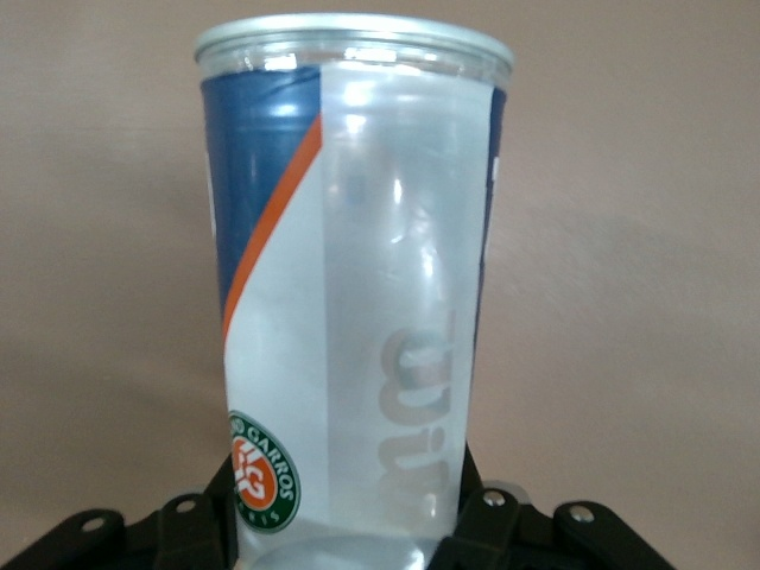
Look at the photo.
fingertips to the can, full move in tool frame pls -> Right 0.5 cm / up 9.9 cm / back 6.5 cm
